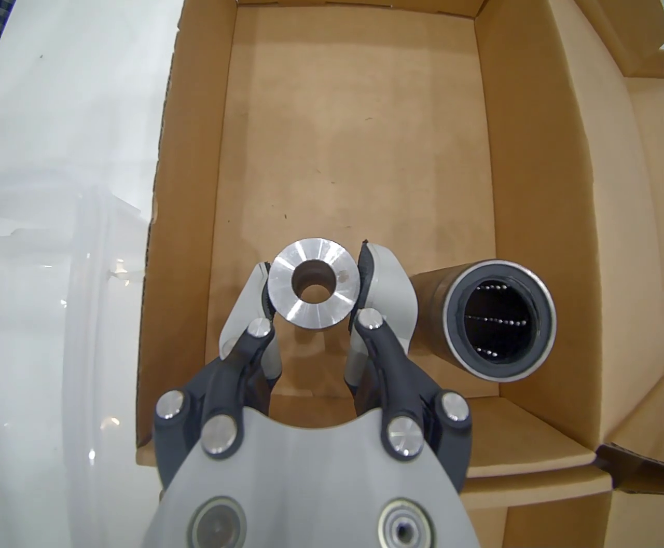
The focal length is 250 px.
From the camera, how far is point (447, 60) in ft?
0.63

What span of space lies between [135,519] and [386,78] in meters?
0.38

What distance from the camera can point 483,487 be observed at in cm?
10.1

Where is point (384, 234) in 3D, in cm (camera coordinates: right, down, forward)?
(4.1, -2.2, 17.7)

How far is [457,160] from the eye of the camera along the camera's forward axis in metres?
0.18

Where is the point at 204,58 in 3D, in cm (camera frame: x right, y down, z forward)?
(-7.7, -12.9, 14.7)

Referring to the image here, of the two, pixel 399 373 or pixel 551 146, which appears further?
pixel 551 146

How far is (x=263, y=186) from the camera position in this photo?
0.587ft

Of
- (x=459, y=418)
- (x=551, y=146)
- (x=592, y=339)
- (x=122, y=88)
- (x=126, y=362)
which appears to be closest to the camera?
(x=459, y=418)

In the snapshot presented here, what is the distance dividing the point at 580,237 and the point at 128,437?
30.4 cm

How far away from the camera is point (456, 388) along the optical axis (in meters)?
0.17

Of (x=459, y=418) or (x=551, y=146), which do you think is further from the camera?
(x=551, y=146)

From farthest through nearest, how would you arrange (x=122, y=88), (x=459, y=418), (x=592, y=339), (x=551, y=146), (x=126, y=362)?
(x=122, y=88) → (x=126, y=362) → (x=551, y=146) → (x=592, y=339) → (x=459, y=418)

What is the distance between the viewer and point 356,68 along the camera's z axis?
0.19m

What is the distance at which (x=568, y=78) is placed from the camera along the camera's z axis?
0.12 m

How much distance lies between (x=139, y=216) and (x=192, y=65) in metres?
0.11

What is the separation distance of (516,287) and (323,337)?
0.375 ft

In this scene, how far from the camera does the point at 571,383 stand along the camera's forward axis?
12.0 centimetres

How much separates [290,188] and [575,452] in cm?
21.8

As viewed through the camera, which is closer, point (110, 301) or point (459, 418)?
point (459, 418)

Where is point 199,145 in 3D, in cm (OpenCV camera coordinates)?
(-7.8, -7.3, 14.8)

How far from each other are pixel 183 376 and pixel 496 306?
17.1 cm

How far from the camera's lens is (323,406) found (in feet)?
0.51
